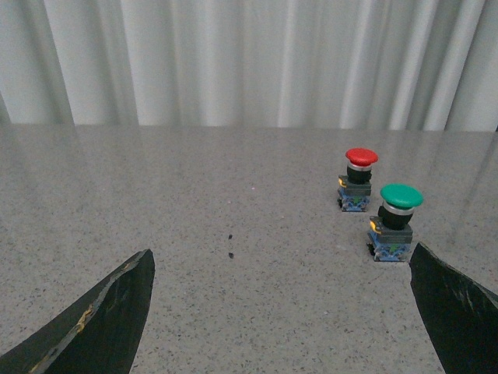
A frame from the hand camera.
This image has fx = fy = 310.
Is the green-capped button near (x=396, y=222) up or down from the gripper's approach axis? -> Move down.
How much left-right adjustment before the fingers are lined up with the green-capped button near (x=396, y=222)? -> 13.3 centimeters right or so.
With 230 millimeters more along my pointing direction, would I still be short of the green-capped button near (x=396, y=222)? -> no
